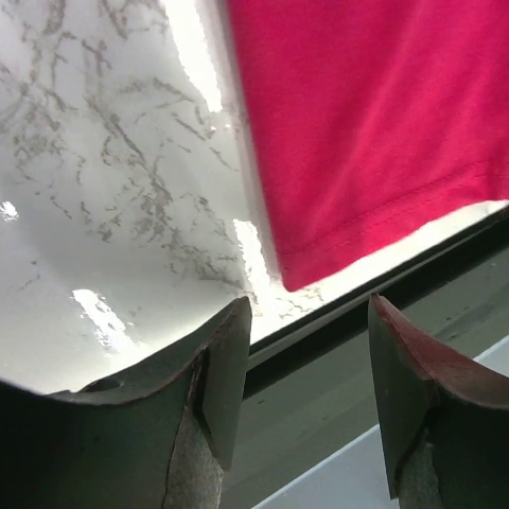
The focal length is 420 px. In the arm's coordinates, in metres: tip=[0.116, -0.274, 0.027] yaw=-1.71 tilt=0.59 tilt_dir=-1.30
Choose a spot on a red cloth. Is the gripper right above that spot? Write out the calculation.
Red cloth: pixel (401, 111)
Where the gripper would land: (290, 289)
Offset right in the picture ≈ 0.044 m
Offset up in the picture ≈ 0.060 m
Picture right, in the arm's axes = (cos(yaw), sin(yaw)) = (cos(-1.71), sin(-1.71)) = (-0.139, -0.990)
Picture up, in the arm's axes = (-sin(yaw), cos(yaw)) = (0.990, -0.139)
Move = offset right · picture right + offset up · picture up = 0.044 · (-0.139, -0.990) + 0.060 · (0.990, -0.139) = (0.053, -0.052) m
Target = tip + move = (0.116, -0.274) + (0.053, -0.052) = (0.169, -0.326) m
Distance to move = √(0.053² + (-0.052)²) = 0.074 m
Lined up (within 0.02 m)? 0.074 ≥ 0.02, so no
